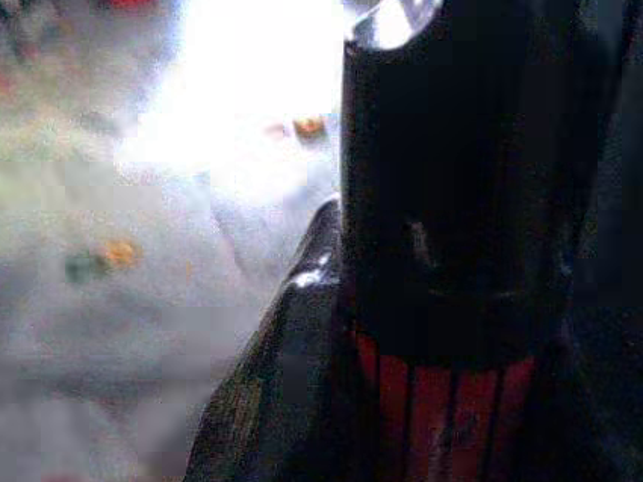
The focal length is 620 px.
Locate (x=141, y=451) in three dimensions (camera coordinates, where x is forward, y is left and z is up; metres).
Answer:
(0.939, 0.263, -0.310)

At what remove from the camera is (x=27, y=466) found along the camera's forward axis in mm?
933

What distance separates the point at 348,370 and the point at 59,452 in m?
1.006

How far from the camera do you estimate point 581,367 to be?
0.063m

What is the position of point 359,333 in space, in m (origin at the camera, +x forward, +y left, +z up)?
(0.068, -0.004, -0.010)

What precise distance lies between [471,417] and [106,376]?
1.078m

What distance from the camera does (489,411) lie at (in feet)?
0.214

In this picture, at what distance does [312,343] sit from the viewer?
0.066m

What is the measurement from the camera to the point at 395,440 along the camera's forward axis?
7.0 cm

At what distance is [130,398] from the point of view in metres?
1.018

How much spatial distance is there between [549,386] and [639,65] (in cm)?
77.6

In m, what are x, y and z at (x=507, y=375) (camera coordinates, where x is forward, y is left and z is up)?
(0.063, -0.019, -0.014)

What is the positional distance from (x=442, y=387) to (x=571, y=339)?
0.016m

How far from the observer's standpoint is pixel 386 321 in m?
0.063

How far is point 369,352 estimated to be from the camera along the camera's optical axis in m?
0.067

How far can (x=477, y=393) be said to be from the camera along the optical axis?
6.3cm
